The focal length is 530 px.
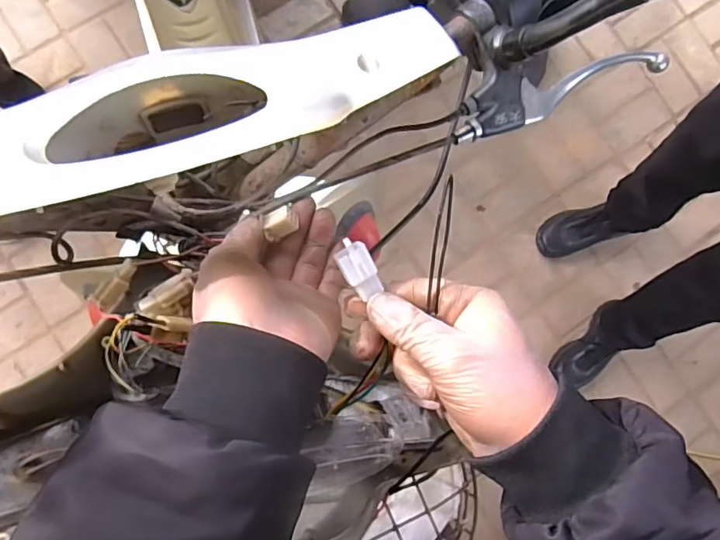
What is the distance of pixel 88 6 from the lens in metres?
1.283

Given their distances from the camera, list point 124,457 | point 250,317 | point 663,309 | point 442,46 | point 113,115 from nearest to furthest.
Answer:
point 124,457, point 250,317, point 442,46, point 113,115, point 663,309

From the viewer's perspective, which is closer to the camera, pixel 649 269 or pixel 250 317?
pixel 250 317

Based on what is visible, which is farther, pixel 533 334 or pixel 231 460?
pixel 533 334

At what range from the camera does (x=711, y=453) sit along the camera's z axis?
4.077 ft

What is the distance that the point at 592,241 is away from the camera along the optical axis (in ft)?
4.107

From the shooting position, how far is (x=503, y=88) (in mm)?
336

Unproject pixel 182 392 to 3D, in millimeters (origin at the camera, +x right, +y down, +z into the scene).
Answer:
(-86, 59, 258)

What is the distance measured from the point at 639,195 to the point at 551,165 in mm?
276

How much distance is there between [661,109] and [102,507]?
1497 mm

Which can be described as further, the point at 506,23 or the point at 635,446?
the point at 506,23

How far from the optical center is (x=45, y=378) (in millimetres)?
328

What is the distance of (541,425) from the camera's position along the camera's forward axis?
25.6 cm

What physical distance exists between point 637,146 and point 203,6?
106.7 cm

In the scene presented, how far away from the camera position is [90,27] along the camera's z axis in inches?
50.67

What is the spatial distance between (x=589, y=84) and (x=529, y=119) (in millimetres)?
1177

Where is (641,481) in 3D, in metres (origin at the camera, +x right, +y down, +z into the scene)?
(0.128, 0.096, 0.243)

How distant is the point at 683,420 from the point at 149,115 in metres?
1.353

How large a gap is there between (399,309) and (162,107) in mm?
225

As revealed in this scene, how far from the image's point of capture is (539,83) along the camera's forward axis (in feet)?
4.455

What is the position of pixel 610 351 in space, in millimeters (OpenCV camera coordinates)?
(550, 180, 1173)

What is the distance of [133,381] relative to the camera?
336 mm

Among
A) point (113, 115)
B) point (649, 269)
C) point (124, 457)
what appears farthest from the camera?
point (649, 269)
